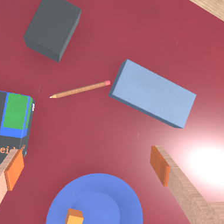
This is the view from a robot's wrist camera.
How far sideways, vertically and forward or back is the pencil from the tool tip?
0.3 inches left, then 0.2 inches up, then 7.1 inches forward.
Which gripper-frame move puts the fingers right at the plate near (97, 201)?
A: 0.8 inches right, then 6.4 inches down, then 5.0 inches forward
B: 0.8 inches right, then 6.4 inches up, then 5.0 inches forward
A
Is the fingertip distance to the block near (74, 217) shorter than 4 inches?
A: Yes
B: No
B
